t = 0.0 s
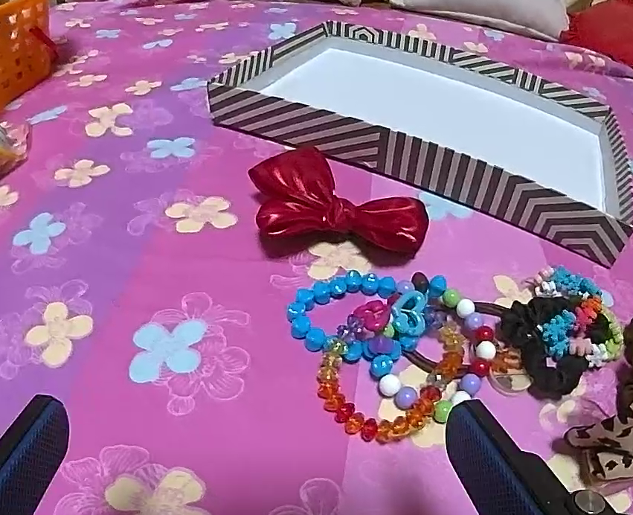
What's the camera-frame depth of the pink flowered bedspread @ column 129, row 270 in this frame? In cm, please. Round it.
24 centimeters
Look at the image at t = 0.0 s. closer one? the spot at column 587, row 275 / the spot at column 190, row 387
The spot at column 190, row 387
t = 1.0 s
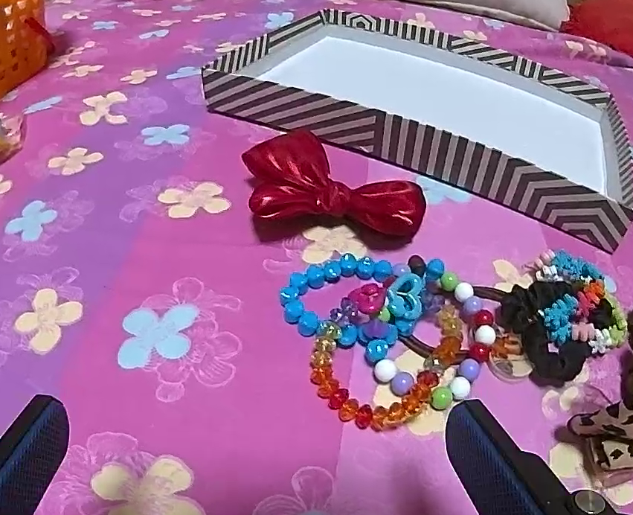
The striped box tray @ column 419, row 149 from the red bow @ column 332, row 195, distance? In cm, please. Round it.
8 centimeters
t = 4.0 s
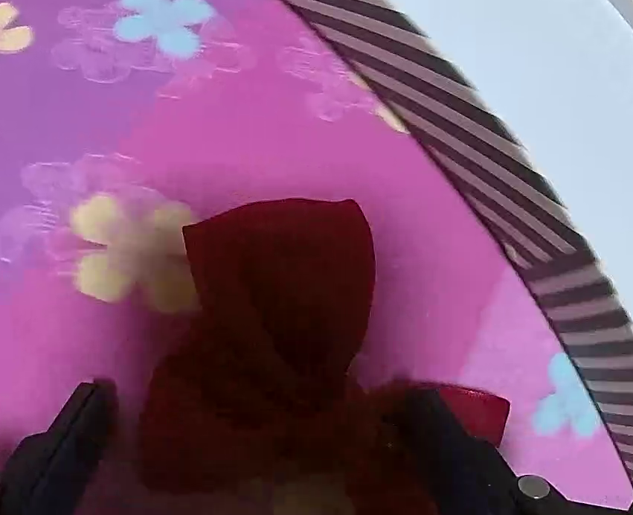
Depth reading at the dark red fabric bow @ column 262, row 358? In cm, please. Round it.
10 centimeters
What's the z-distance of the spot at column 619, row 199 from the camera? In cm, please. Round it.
17 centimeters
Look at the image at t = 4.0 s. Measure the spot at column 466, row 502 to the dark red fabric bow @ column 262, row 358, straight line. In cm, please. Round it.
6 centimeters
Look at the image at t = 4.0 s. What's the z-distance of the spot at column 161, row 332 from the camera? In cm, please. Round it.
12 centimeters
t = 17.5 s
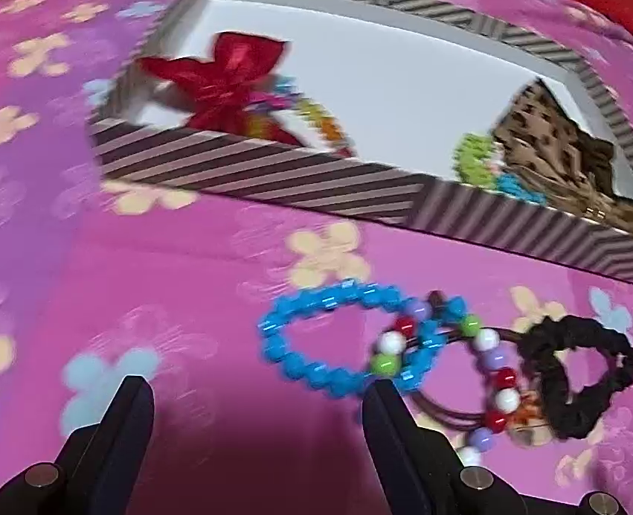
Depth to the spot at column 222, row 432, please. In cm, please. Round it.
15 centimeters
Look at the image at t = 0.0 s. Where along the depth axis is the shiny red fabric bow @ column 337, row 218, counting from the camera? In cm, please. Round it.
25 centimeters
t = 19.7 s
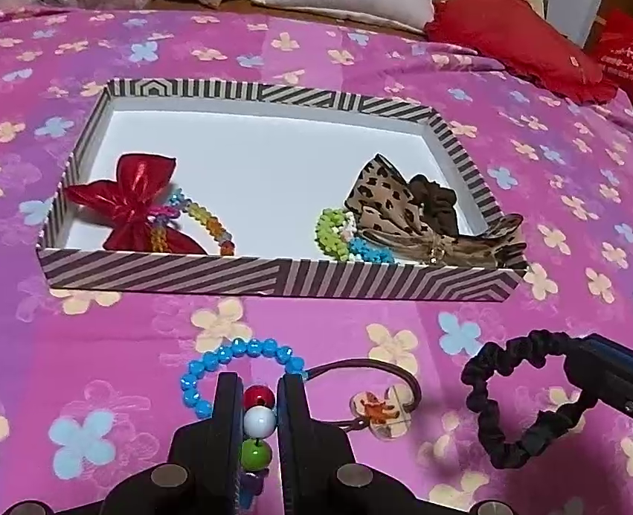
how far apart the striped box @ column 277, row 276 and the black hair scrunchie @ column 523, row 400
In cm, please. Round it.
18 centimeters
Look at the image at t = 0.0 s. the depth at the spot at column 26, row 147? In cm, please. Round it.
33 centimeters
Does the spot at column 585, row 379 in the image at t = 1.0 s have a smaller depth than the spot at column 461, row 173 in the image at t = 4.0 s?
Nope
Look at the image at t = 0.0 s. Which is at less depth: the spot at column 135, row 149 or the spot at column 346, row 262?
The spot at column 346, row 262
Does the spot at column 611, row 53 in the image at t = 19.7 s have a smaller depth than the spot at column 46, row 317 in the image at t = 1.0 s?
Nope
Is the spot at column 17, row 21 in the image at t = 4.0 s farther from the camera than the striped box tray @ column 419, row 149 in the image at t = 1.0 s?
Nope
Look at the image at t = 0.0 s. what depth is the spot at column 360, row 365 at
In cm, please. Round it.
21 centimeters
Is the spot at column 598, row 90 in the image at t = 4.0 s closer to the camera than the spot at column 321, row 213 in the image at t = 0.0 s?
Yep
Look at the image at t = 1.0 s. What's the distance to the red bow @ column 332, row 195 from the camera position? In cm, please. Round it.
25 centimeters
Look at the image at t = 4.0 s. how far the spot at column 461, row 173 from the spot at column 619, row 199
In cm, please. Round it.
9 centimeters
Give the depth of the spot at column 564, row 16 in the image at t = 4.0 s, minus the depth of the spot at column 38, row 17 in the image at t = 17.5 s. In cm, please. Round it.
-11 centimeters
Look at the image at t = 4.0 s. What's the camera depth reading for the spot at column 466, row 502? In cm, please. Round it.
7 centimeters
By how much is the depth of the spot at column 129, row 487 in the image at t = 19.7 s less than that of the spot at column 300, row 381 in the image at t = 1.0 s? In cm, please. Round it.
12 centimeters
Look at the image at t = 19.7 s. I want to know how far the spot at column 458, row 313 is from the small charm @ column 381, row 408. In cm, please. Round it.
10 centimeters
